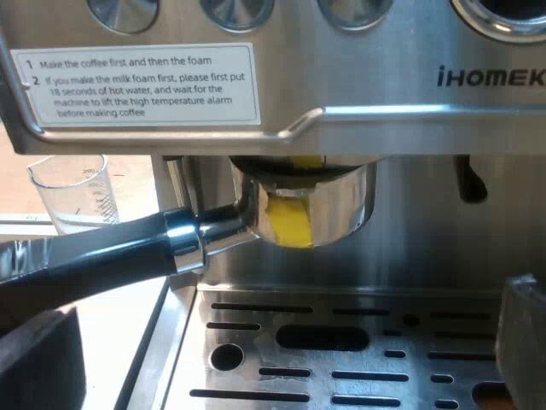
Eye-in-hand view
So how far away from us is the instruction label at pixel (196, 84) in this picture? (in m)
around 0.150 metres
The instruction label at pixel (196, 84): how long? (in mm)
around 68 millimetres
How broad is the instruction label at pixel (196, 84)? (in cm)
around 2.4 centimetres
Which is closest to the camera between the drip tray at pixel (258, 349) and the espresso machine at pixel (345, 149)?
the espresso machine
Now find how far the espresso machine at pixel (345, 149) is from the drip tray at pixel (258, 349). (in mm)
around 186 millimetres
